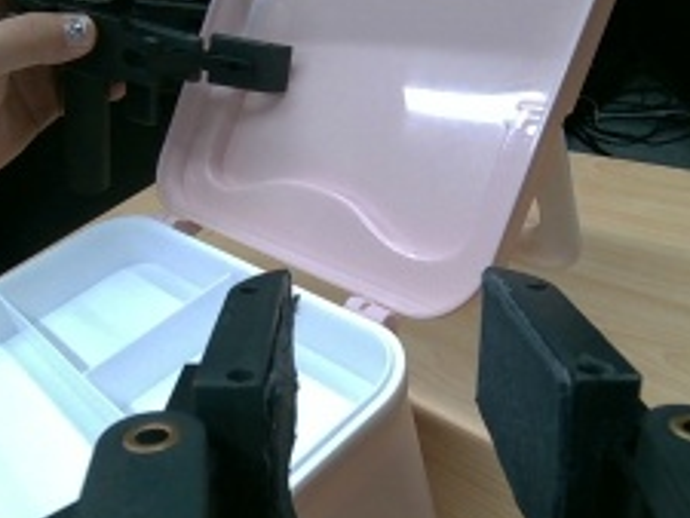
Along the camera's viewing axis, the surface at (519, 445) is 0.09 meters out.
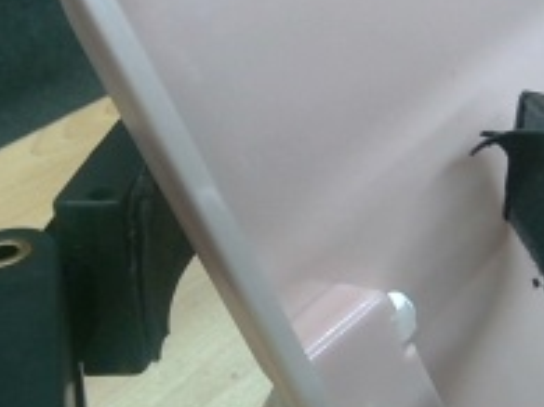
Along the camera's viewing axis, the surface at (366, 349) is 0.10 meters out.
